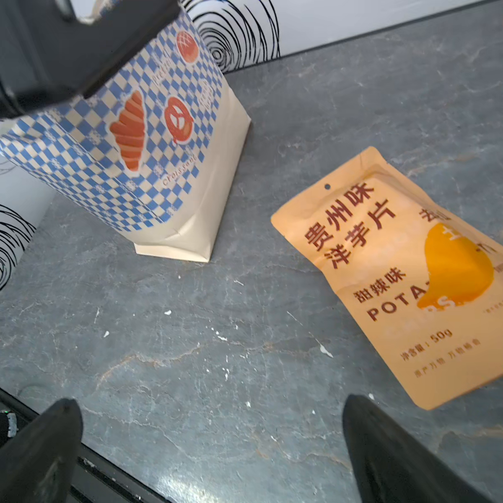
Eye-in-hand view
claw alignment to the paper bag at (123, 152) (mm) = 88 to the left, 40 up
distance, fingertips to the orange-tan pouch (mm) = 268
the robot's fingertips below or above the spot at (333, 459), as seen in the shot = above
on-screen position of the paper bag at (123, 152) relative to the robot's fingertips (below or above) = above
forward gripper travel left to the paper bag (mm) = 245
